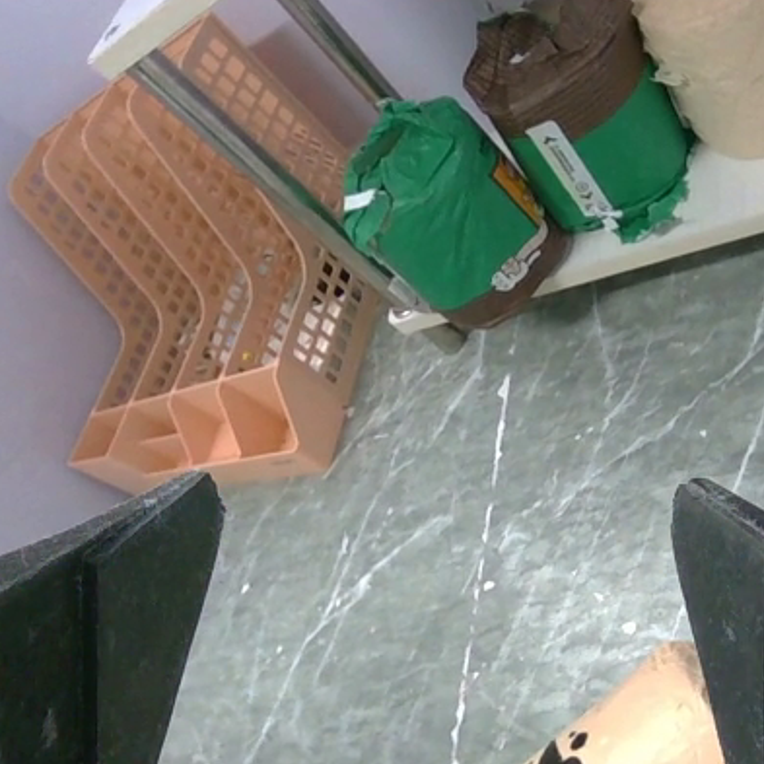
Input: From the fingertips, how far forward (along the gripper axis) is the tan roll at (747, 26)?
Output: around 34.4 centimetres
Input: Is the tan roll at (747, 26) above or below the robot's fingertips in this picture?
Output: above
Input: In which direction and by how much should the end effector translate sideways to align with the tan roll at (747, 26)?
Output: right 15.2 centimetres
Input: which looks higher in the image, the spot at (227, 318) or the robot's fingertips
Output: the spot at (227, 318)
